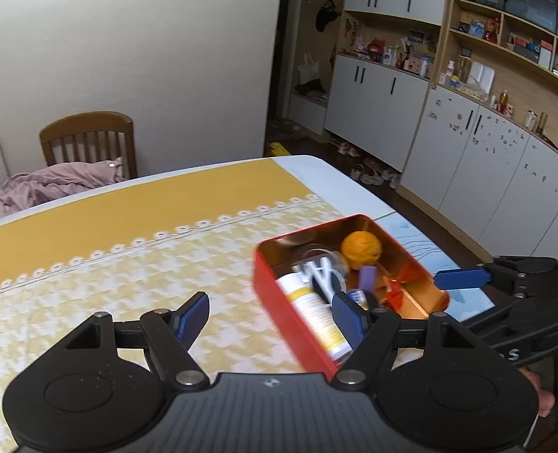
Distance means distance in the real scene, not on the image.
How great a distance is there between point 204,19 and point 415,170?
1.794m

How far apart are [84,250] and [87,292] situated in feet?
0.280

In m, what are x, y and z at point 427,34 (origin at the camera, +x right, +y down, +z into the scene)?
(1.286, -1.649, 1.668)

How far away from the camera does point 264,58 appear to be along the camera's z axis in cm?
113.1

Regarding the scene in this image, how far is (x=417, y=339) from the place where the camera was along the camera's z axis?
8.4 centimetres

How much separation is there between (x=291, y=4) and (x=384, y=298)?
3.192m

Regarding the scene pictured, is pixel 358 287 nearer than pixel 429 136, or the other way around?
pixel 358 287

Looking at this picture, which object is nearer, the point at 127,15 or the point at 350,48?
the point at 127,15

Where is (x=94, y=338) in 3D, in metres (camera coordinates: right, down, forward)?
(-0.067, 0.041, 0.077)

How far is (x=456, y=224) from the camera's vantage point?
174.6cm

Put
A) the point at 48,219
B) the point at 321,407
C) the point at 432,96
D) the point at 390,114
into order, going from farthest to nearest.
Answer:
the point at 390,114
the point at 432,96
the point at 48,219
the point at 321,407

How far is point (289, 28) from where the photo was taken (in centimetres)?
245.9

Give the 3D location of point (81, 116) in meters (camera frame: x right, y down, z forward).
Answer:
(-0.739, -0.422, 0.775)

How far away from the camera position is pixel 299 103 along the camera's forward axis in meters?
2.869

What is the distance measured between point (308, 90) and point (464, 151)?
6.199 feet

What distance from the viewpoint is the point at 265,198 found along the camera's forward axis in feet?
1.632

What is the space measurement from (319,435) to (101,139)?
115.6 centimetres

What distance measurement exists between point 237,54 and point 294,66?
1.999m

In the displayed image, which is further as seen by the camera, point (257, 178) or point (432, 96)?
point (432, 96)

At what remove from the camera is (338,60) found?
2201mm

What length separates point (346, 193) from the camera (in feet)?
1.830

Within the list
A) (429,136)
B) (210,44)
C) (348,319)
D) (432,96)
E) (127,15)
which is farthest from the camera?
(429,136)

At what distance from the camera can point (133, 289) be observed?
30.7 cm
